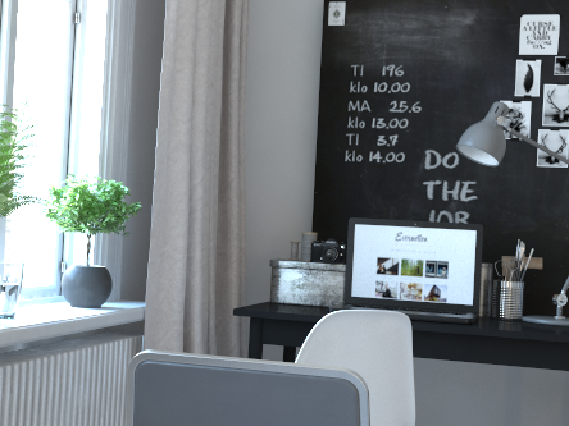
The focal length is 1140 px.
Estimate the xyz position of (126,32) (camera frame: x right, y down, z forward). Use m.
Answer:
(-0.53, -0.60, 3.74)

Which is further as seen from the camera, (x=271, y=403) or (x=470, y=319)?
(x=470, y=319)

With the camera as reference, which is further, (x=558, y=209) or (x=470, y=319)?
(x=558, y=209)

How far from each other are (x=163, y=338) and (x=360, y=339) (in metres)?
0.86

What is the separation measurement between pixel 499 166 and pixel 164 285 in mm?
1323

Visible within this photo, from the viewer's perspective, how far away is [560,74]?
4131 millimetres

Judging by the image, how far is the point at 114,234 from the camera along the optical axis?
373 cm

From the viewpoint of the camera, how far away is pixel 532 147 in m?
4.14

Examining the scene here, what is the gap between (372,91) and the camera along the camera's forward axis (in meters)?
4.27

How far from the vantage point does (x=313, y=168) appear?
4.37 metres

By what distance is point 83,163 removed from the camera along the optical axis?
362 cm

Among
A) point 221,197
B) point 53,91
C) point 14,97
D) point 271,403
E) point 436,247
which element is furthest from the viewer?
point 221,197

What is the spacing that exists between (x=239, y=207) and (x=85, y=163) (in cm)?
70

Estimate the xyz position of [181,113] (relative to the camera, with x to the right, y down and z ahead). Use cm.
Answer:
(-33, -32, 365)

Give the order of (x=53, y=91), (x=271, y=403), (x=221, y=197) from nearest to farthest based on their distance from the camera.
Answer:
(x=271, y=403), (x=53, y=91), (x=221, y=197)

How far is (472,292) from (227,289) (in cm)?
85

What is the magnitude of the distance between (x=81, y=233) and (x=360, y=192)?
1147 mm

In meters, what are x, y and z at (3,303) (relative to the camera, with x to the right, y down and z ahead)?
(-0.72, 0.23, 2.85)

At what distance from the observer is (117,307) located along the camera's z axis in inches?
136

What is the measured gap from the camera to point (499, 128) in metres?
3.74

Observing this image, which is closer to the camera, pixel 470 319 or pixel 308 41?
pixel 470 319

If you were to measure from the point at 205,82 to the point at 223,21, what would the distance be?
0.41 m

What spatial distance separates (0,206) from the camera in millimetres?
2705
